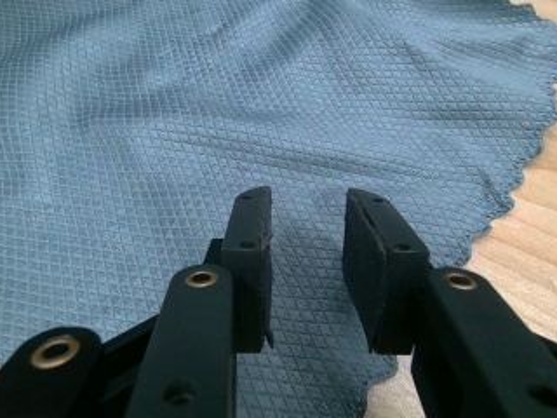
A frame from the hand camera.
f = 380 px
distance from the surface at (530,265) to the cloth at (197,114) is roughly 118 millimetres
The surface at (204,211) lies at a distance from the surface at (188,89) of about 52 millimetres.
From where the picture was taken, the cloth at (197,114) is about 135 millimetres away.
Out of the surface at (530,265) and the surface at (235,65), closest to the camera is the surface at (530,265).
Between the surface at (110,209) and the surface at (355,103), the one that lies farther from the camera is the surface at (355,103).
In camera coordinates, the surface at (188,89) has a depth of 142 millimetres.
